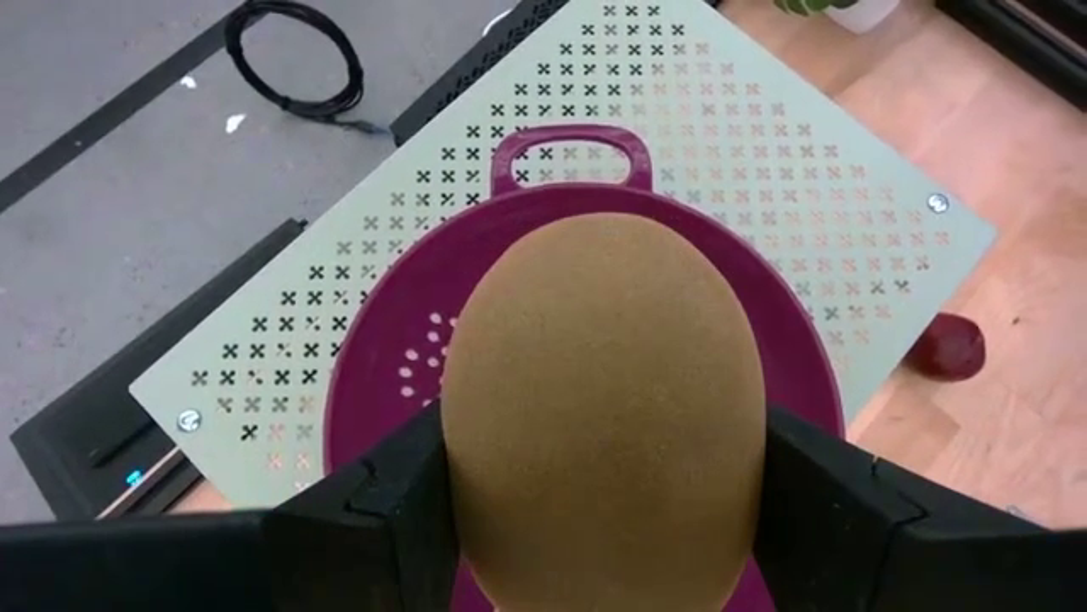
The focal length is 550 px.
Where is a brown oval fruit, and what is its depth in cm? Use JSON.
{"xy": [605, 402], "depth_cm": 7.4}
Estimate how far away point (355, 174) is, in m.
1.294
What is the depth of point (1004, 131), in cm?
43.5
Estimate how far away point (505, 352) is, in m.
0.077
